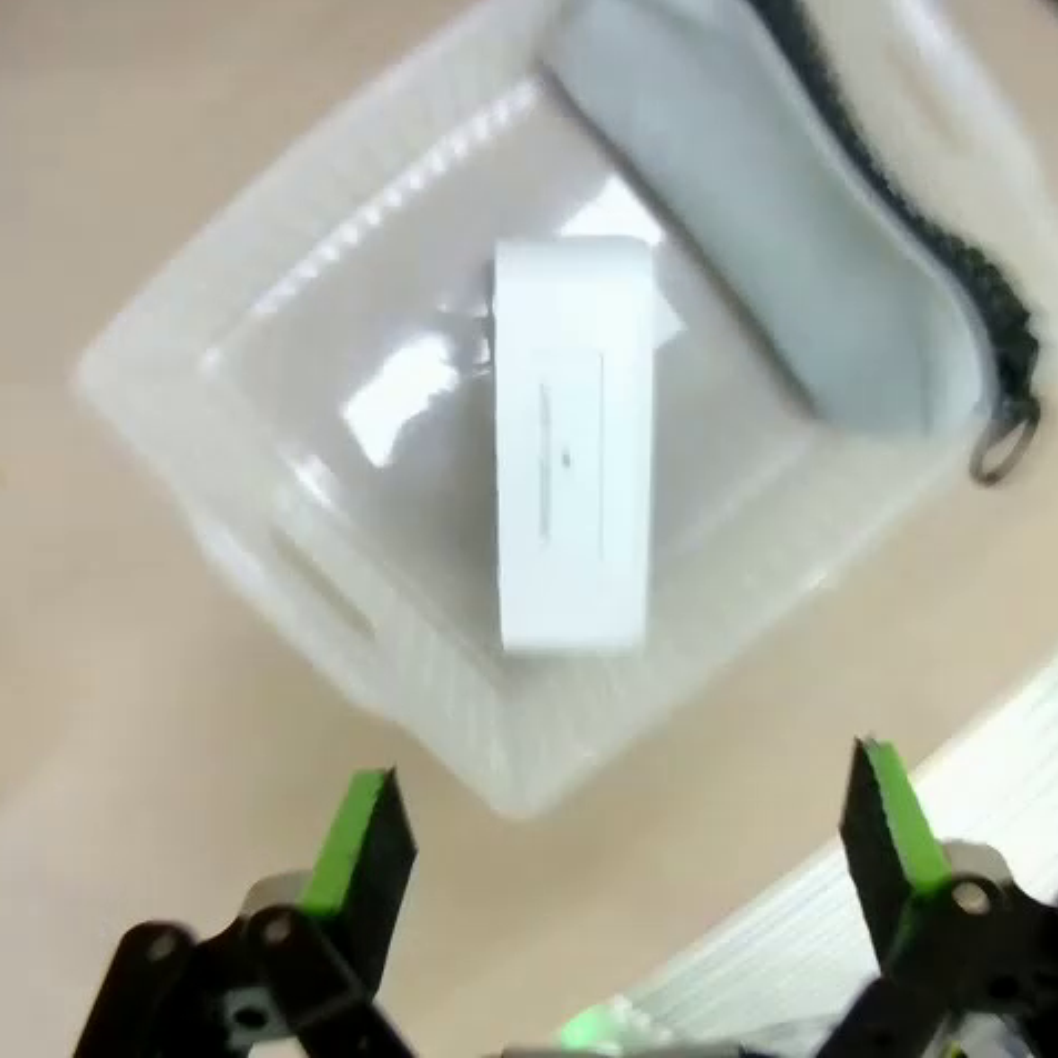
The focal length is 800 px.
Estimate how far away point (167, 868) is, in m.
0.343
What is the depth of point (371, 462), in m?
0.304
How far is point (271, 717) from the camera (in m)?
0.330
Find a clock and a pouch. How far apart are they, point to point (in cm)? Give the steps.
Clock: at (573, 435), depth: about 23.1 cm
Pouch: at (781, 236), depth: about 24.5 cm
Gap across the image: about 9.9 cm
Depth gap = 24.5 - 23.1 = 1.4 cm
Distance = sqrt(gap across the image^2 + depth gap^2) = sqrt(9.9^2 + 1.4^2) = 10.0 cm
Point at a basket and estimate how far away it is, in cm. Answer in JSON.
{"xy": [185, 413], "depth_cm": 25.2}
